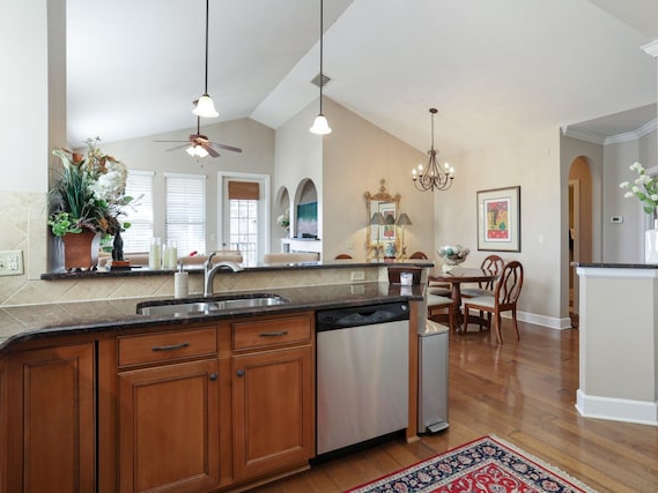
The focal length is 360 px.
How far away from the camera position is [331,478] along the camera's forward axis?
6.26 ft

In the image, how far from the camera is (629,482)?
5.96ft

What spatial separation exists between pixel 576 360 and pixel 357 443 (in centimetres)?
278

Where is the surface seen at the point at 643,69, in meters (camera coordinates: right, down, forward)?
(3.04, -1.71, 3.42)

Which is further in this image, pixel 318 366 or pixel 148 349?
pixel 318 366

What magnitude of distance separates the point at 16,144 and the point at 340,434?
2.24 meters

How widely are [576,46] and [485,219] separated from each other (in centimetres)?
276

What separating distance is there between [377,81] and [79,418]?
4.82 meters

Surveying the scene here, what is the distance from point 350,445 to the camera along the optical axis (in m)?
2.05

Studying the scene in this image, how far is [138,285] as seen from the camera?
2086 millimetres

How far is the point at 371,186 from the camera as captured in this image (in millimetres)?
6054

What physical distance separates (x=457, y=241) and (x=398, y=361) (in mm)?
4518

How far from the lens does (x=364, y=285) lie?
2598 millimetres

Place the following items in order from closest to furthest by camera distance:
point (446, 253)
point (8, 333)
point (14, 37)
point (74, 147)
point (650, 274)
point (8, 333) < point (14, 37) < point (650, 274) < point (446, 253) < point (74, 147)

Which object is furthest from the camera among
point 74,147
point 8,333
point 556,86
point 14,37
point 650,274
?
point 74,147

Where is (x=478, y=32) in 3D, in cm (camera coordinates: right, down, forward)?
(150, -214, 358)

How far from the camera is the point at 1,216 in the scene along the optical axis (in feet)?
5.94

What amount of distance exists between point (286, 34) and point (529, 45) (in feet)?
8.09

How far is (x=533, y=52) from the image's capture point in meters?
3.58

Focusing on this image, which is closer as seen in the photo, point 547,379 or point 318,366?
point 318,366

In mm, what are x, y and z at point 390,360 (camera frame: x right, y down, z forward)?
(363, 675, 2126)

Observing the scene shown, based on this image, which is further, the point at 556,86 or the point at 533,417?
the point at 556,86

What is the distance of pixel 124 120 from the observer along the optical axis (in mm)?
5472
